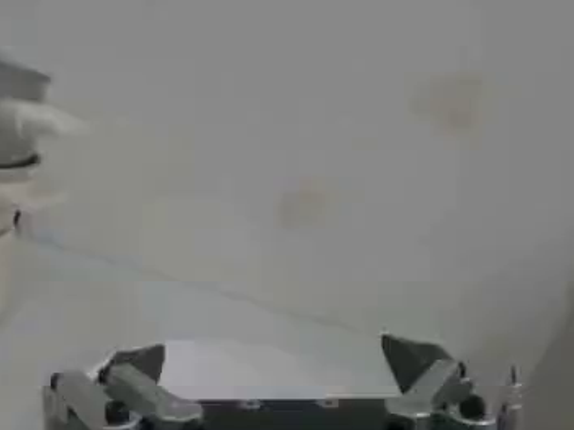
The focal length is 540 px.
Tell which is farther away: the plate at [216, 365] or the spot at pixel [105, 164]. The spot at pixel [105, 164].
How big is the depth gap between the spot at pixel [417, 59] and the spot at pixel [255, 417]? ~525 mm.
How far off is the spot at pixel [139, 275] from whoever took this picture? ~669 mm.
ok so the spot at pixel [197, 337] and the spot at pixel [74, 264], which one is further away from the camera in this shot The spot at pixel [74, 264].
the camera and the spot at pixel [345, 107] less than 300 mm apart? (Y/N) N.
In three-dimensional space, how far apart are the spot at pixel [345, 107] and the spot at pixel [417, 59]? ~101 mm.
